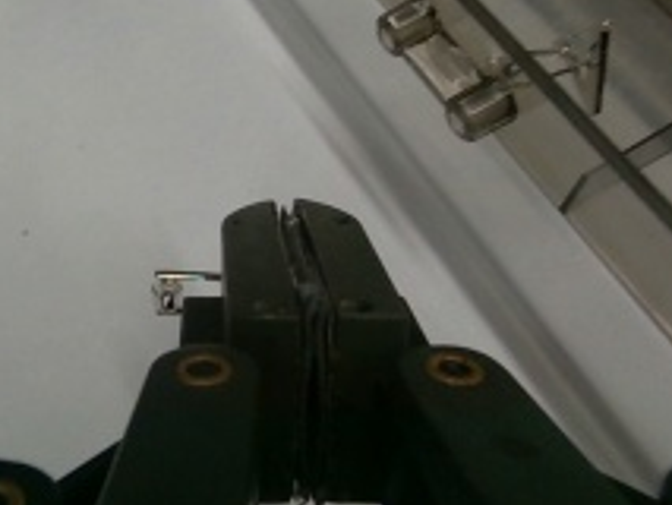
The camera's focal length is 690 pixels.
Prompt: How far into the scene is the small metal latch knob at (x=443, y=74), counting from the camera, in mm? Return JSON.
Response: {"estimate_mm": 145}

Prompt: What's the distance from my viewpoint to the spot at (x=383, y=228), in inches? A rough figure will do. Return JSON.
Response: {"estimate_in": 7}

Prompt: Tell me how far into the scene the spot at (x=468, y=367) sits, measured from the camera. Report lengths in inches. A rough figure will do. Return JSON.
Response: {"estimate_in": 3}

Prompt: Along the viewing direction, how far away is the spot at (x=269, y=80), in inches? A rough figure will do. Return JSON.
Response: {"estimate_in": 8}

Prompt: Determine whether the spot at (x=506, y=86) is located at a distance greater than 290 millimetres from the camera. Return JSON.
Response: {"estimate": false}

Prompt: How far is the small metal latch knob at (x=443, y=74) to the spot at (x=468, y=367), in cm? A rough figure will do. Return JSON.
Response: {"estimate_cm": 8}

